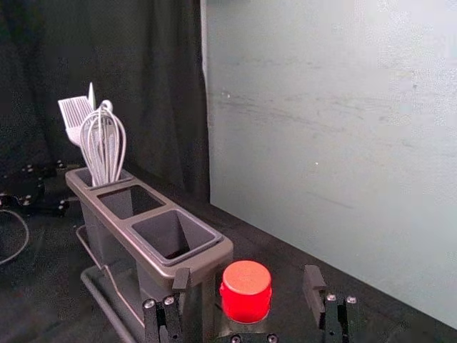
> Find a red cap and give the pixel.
x=246, y=289
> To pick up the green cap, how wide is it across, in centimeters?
This photo doesn't show any green cap.
